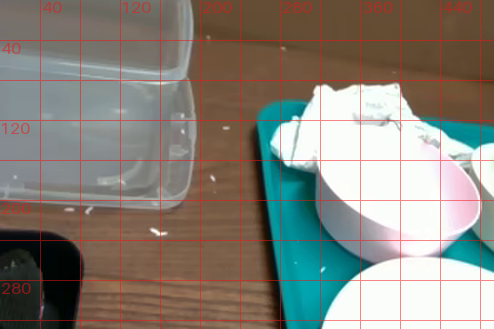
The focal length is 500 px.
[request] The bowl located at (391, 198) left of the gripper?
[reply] Nope
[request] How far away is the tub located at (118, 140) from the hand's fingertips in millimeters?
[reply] 277mm
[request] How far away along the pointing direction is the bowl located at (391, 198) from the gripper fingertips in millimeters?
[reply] 234mm
